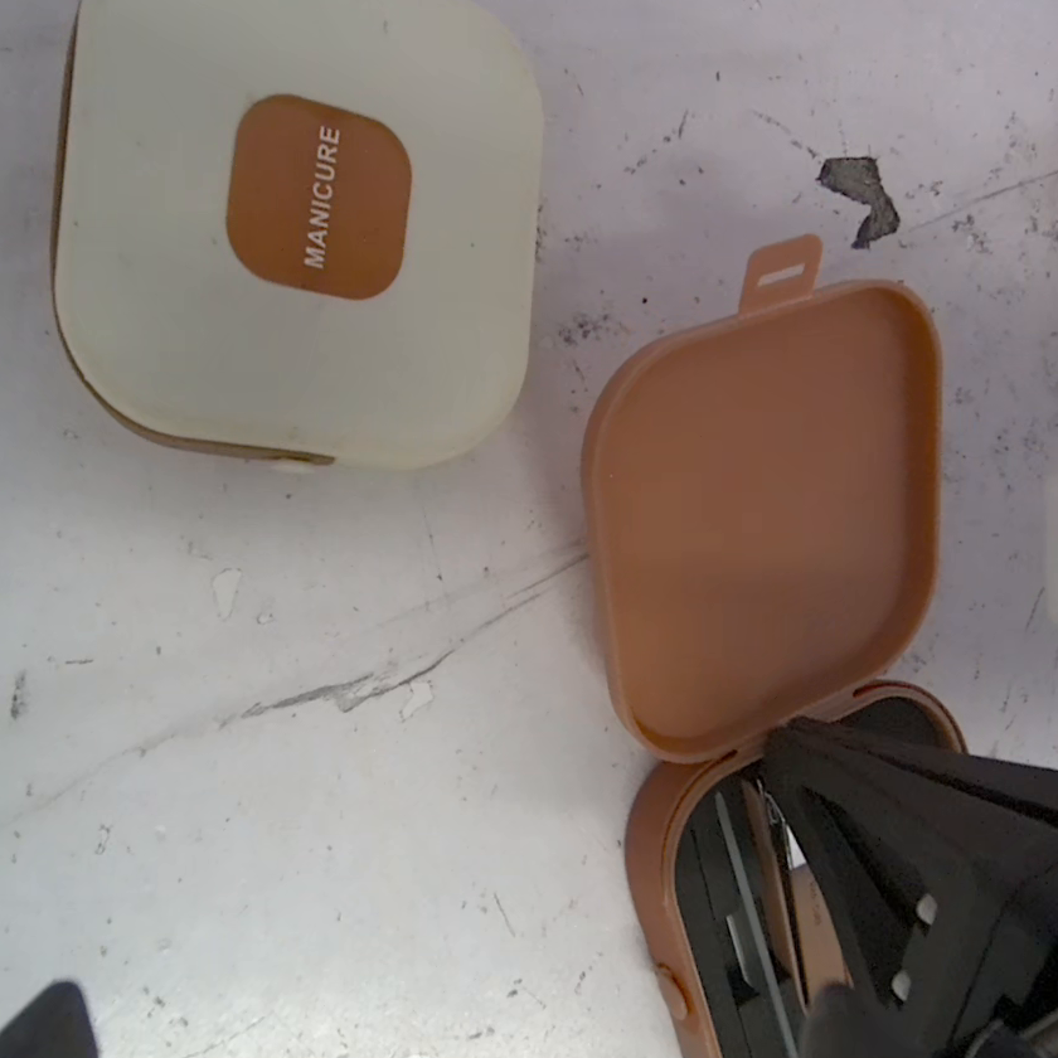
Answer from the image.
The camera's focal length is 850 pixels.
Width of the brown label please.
Somewhere near 1.6 in.
